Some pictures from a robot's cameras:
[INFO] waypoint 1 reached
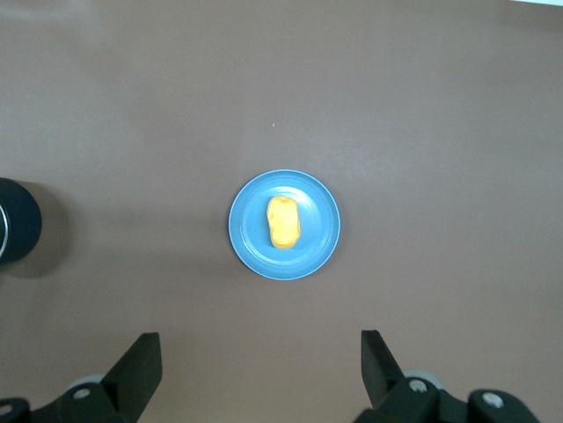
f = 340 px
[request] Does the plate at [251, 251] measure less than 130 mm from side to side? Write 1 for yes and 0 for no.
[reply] 0
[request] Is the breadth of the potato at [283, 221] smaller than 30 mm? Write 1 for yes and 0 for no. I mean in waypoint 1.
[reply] 0
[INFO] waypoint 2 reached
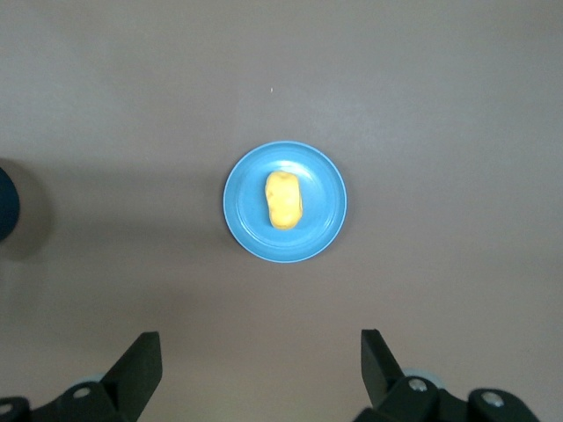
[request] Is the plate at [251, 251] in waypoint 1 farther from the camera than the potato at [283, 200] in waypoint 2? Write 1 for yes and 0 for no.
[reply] 1
